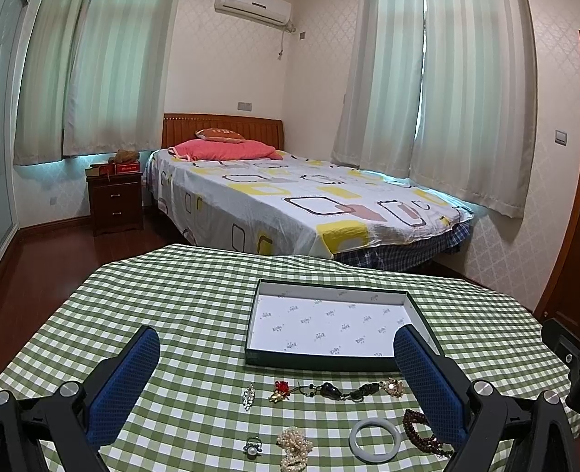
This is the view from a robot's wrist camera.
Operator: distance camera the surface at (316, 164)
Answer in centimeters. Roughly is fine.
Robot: 249
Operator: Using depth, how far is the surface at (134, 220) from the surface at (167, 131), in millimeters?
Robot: 859
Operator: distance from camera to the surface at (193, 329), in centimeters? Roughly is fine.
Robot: 45
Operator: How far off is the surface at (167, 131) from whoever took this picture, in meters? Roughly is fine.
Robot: 2.27
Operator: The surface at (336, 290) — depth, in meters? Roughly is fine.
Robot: 0.58
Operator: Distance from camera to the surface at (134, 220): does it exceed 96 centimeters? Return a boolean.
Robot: True
